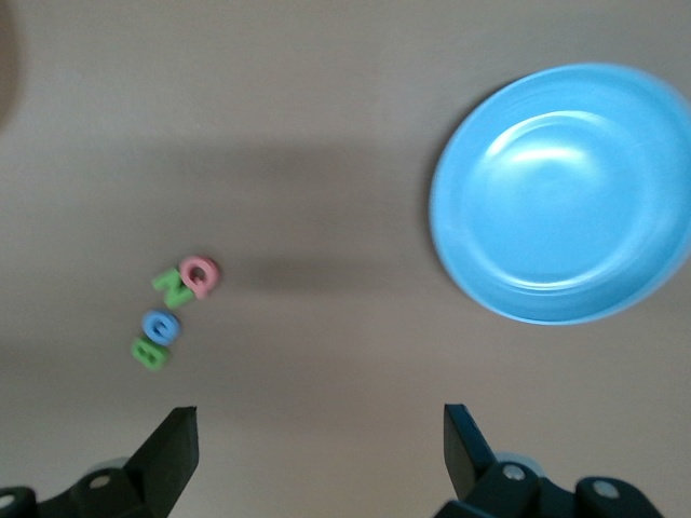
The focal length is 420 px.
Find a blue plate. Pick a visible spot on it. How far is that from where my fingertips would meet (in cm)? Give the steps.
Where the fingertips would meet: at (320, 412), depth ≈ 16.4 cm
Blue plate: at (559, 204), depth ≈ 33.4 cm
Forward = object depth - fingertip depth = 33.4 - 16.4 = 17.0 cm
Right of the fingertips ≈ 18.1 cm
Down from the fingertips ≈ -10.5 cm
Distance = √(forward² + right² + down²) = √(17.0² + 18.1² + (-10.5)²) = 27.0 cm
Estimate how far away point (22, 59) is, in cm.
35.5
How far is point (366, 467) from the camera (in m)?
0.431
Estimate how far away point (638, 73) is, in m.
0.290
